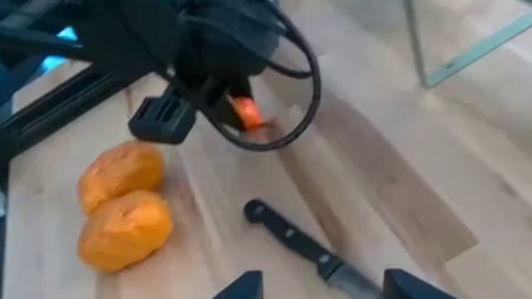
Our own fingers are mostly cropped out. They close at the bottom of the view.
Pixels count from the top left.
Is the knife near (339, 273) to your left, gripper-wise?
No
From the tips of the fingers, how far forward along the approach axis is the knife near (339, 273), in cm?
19 centimeters
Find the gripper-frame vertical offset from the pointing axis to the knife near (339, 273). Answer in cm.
10 centimeters down
